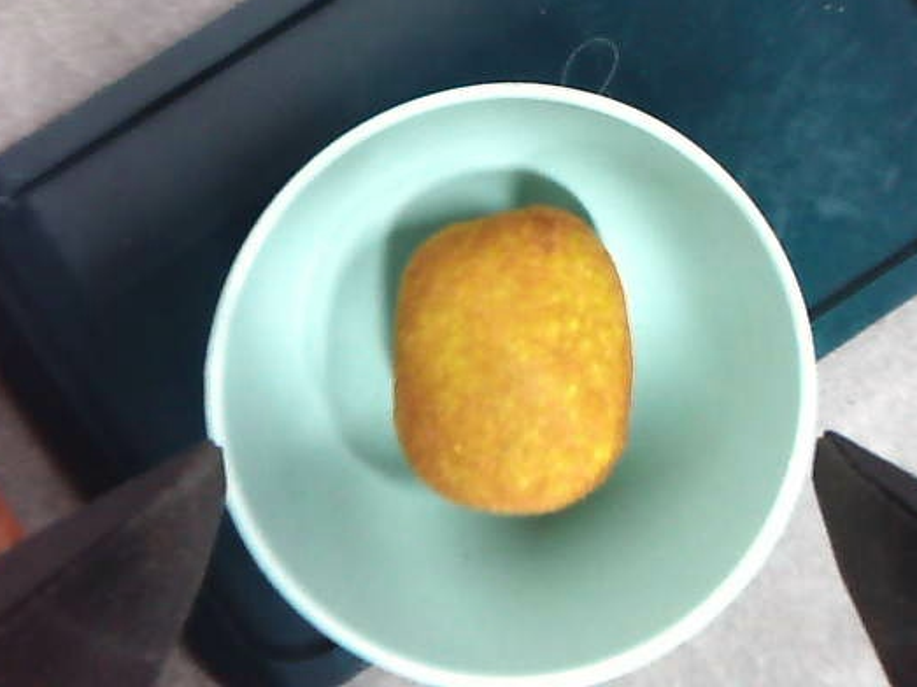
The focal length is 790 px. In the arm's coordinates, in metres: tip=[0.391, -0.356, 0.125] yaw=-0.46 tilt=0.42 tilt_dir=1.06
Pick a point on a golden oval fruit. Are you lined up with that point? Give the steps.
Golden oval fruit: pixel (514, 358)
Spot straight below the gripper: (524, 420)
Error right in the image ≈ -0.002 m
Error up in the image ≈ 0.013 m
Image right, in the arm's axes = (cos(yaw), sin(yaw)) = (cos(-0.46), sin(-0.46)) = (0.896, -0.444)
Image up, in the arm's axes = (-sin(yaw), cos(yaw)) = (0.444, 0.896)
Move = error right * image right + error up * image up = -0.002 * (0.896, -0.444) + 0.013 * (0.444, 0.896) = (0.004, 0.013) m
Target = tip + move = (0.391, -0.356) + (0.004, 0.013) = (0.395, -0.343) m
Length of the move = sqrt(0.004^2 + 0.013^2) = 0.014 m
Lined up (within 0.02 m)? 0.014 < 0.02, so yes
